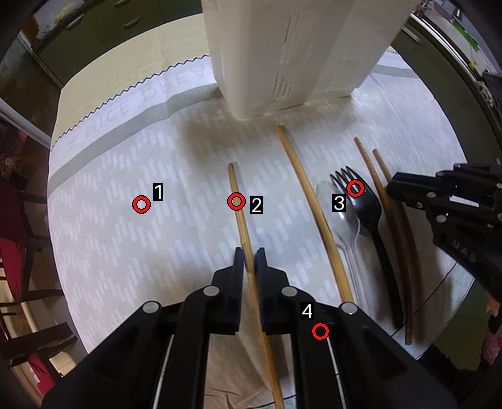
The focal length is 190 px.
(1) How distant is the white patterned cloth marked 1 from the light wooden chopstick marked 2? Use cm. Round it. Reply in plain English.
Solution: The distance from the light wooden chopstick marked 2 to the white patterned cloth marked 1 is 7 cm.
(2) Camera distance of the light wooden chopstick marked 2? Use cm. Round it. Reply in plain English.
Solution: The camera sees the light wooden chopstick marked 2 at a depth of 13 cm.
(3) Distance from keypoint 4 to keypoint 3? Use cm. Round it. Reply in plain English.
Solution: Going straight from keypoint 3 to keypoint 4 covers 11 cm.
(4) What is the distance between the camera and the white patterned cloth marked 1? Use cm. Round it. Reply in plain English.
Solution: The white patterned cloth marked 1 lies at roughly 13 cm from the camera.
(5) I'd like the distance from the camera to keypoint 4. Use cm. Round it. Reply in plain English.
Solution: The distance from the camera to keypoint 4 is 6 cm.
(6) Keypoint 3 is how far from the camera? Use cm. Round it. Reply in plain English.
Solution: The photo places keypoint 3 at a depth of 13 cm.
